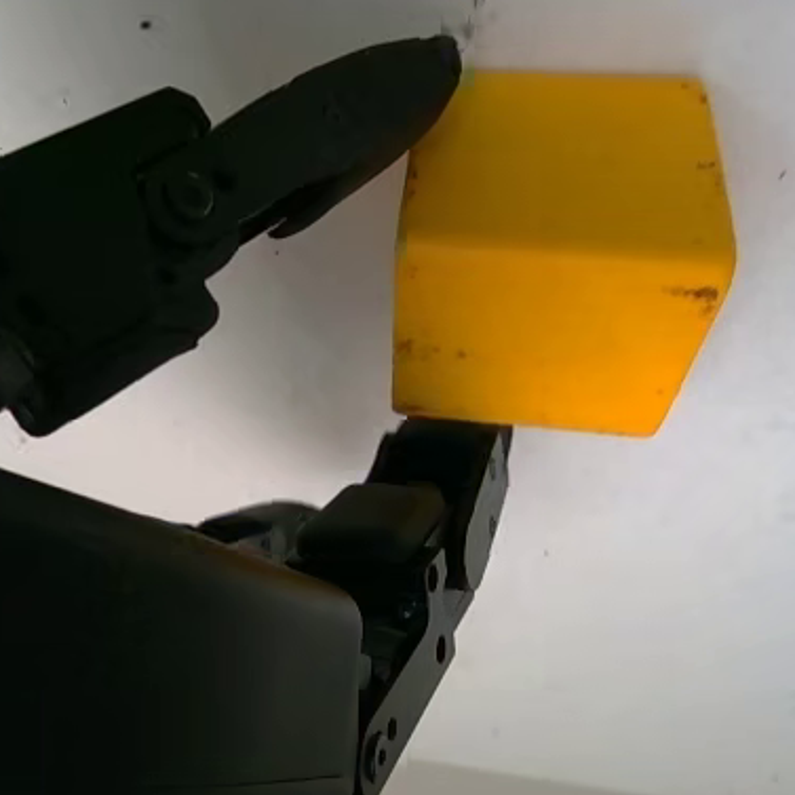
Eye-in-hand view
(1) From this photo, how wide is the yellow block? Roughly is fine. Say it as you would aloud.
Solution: five centimetres
